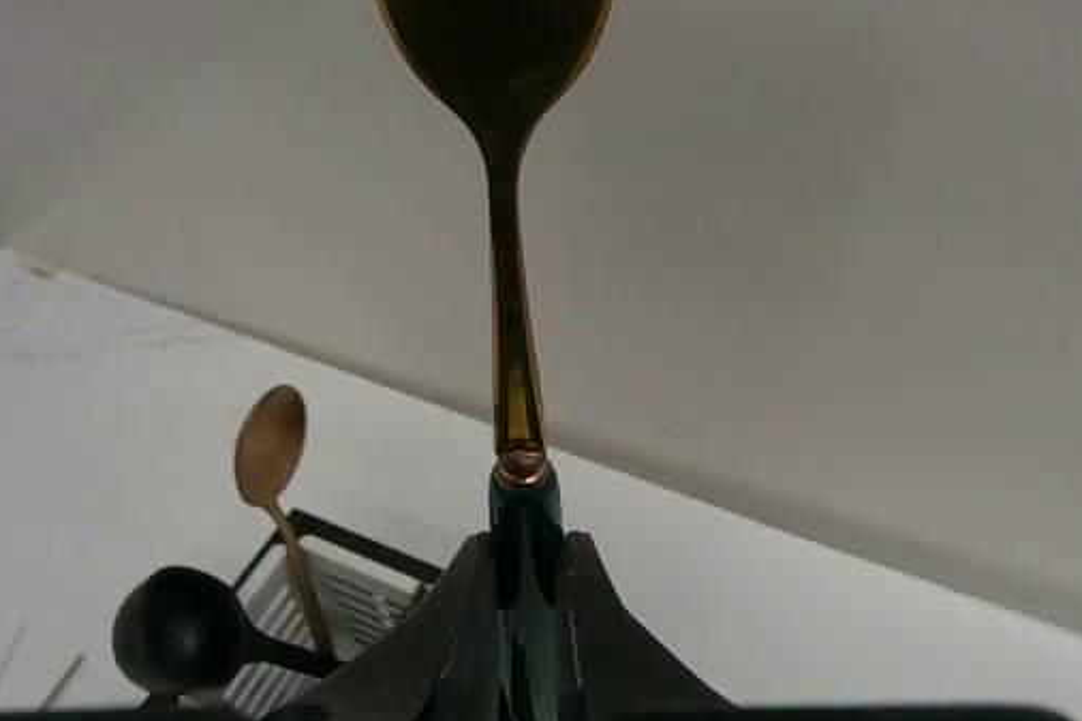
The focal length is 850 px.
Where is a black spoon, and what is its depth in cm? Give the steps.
Pixel: (187, 636)
Edge pixels: (216, 578), (228, 683)
Size in the image = sqrt((228 - 216)**2 + (683 - 578)**2) = 106 px
Physical size ~ 3.9 cm
Distance from the camera = focal length * physical size / size in the image = 850 * 3.9 / 106 = 31.3 cm
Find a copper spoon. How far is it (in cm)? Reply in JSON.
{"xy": [272, 433], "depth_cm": 34.4}
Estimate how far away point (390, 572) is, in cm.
35.2
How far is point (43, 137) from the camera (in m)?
0.546
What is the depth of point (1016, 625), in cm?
48.0
